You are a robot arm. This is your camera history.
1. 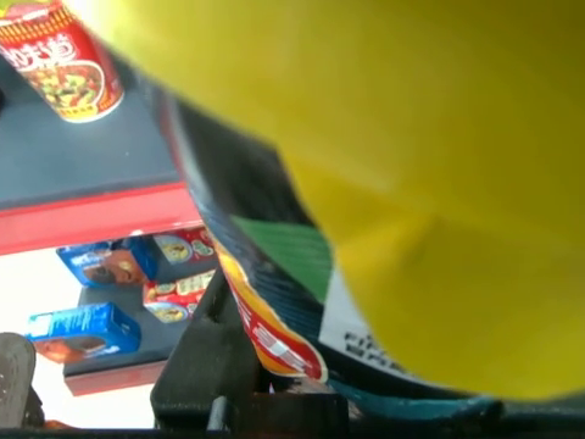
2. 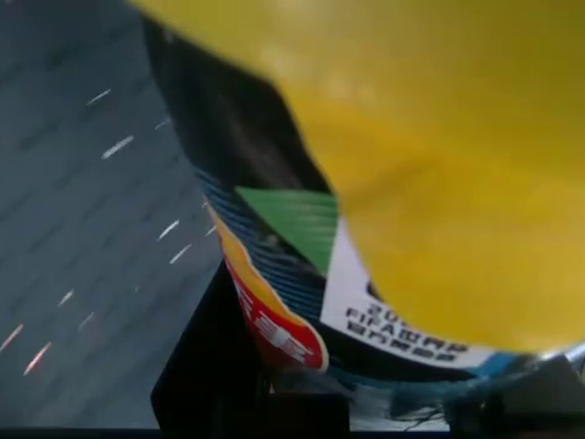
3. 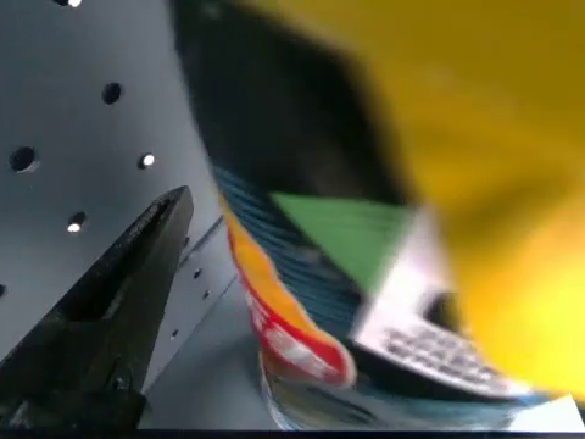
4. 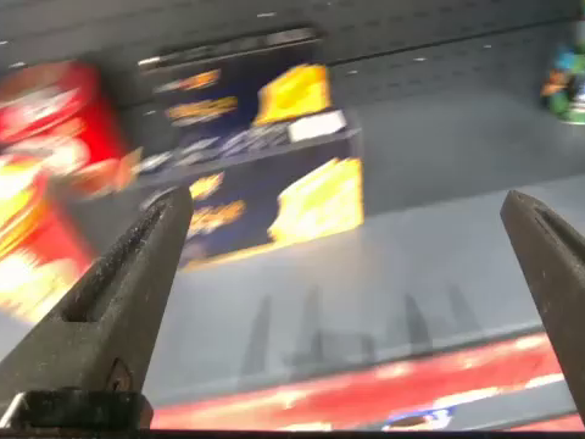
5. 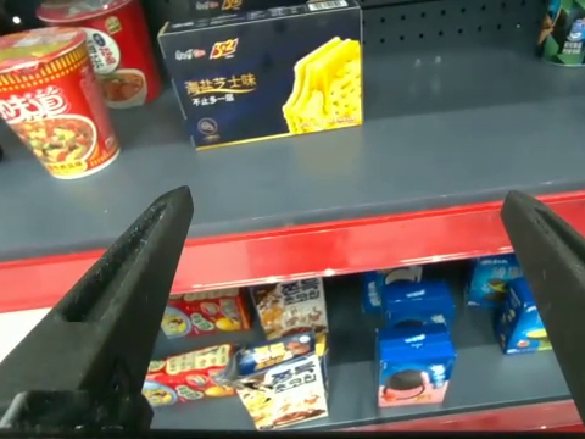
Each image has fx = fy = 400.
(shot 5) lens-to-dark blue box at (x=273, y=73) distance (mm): 318
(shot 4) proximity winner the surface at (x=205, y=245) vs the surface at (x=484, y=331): surface at (x=484, y=331)
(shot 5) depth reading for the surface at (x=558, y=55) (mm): 411
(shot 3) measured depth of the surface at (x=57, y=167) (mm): 94
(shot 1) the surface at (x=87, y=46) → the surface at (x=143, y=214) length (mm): 139
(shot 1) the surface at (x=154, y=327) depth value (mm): 593
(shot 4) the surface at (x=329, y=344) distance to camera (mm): 272
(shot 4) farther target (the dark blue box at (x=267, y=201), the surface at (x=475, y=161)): surface at (x=475, y=161)
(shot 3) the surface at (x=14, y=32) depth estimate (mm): 74
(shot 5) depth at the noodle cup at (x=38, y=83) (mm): 288
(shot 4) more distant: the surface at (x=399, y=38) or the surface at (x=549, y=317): surface at (x=399, y=38)
